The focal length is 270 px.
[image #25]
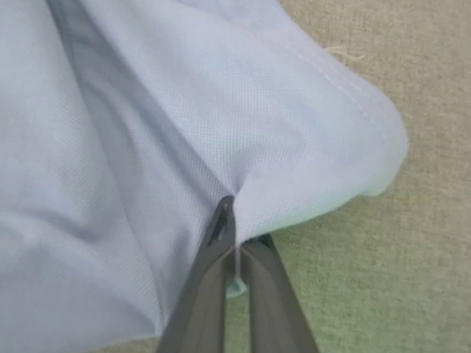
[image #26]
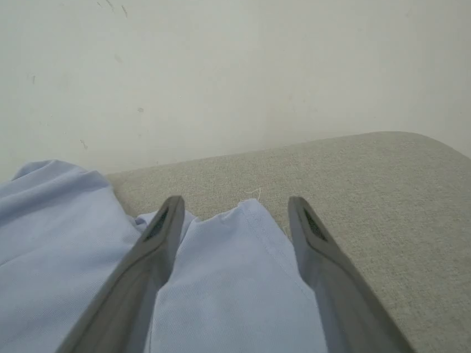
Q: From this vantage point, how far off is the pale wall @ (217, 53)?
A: The image puts the pale wall @ (217, 53) at a depth of 44 cm.
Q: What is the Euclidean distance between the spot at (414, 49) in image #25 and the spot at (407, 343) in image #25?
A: In the real scene, the spot at (414, 49) in image #25 and the spot at (407, 343) in image #25 are separated by 13 cm, point to point.
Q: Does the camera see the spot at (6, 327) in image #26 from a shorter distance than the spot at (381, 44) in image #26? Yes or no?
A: yes
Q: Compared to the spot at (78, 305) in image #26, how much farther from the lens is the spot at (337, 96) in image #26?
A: Seen from the camera, the spot at (337, 96) in image #26 lies further off than the spot at (78, 305) in image #26 by about 30 cm.
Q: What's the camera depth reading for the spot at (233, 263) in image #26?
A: The spot at (233, 263) in image #26 is at a depth of 22 cm.
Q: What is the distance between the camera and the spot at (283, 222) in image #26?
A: Looking through the camera, the spot at (283, 222) in image #26 is about 25 cm away.
